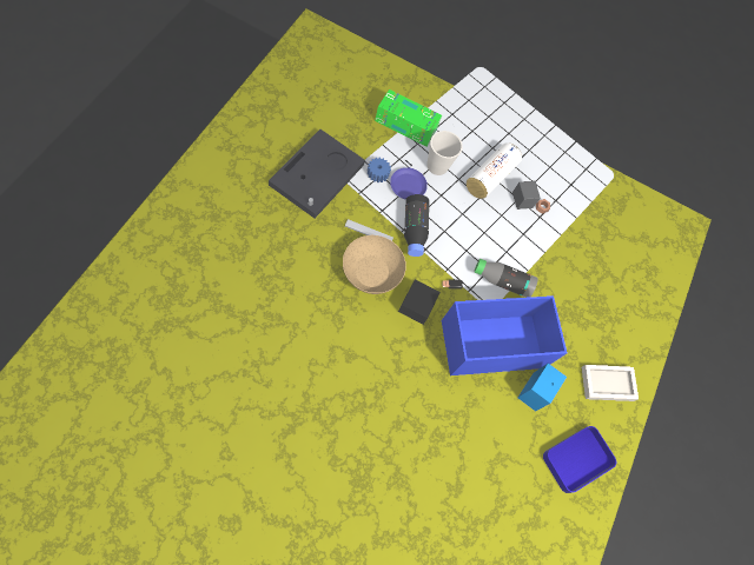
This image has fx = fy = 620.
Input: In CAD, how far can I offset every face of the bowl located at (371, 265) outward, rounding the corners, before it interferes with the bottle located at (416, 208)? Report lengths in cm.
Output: 1.8
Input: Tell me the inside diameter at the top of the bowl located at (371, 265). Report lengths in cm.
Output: 11.8
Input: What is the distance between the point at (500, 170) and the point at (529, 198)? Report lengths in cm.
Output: 8.4
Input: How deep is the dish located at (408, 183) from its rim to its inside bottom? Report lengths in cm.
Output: 0.9
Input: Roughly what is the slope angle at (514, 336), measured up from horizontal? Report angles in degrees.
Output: 0
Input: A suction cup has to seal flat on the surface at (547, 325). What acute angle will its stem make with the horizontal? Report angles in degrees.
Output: 0
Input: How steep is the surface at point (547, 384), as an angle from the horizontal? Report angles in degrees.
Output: 1
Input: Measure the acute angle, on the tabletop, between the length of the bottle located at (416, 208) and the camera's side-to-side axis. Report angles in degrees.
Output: 87
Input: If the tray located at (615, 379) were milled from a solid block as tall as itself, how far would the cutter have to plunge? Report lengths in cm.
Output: 1.0
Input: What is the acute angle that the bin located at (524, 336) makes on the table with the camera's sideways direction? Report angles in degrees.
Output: 7
